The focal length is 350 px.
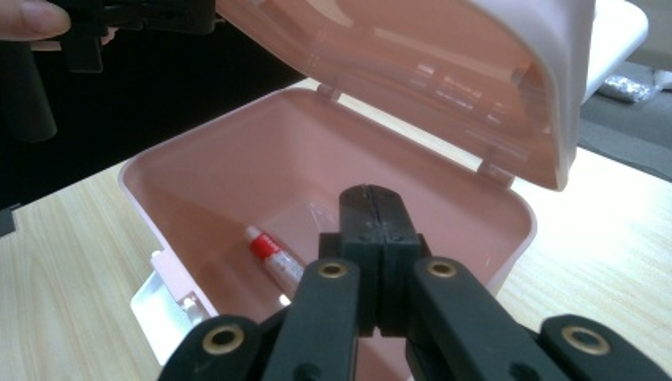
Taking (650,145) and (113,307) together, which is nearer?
(113,307)

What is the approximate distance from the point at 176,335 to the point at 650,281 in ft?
1.174

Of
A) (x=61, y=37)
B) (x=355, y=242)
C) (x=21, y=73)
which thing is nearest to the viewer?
(x=355, y=242)

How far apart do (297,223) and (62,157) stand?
1.845 ft

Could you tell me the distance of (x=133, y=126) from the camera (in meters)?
0.710

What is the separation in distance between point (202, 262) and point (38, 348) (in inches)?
5.24

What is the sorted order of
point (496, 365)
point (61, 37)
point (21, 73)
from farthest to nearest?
point (21, 73) → point (61, 37) → point (496, 365)

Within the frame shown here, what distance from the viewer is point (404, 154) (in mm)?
237

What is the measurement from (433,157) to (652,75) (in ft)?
7.212

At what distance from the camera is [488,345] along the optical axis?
51mm

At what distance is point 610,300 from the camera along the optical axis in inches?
10.77

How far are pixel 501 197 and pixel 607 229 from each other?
210 millimetres

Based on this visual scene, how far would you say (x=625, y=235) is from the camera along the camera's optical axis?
12.52 inches

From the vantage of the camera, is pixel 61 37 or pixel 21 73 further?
pixel 21 73

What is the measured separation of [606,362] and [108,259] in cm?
37.8

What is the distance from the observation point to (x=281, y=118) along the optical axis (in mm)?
292

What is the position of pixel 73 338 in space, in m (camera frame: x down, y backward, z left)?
(0.118, -0.272, 0.208)

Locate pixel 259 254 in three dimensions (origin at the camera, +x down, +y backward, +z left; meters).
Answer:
(0.059, -0.314, 0.069)

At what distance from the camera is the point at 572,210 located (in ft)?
1.122

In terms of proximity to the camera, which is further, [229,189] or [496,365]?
[229,189]

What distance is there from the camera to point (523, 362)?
0.048m

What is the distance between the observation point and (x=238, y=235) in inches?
12.94

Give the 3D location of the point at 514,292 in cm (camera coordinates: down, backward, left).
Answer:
(8.4, -28.2, -14.7)
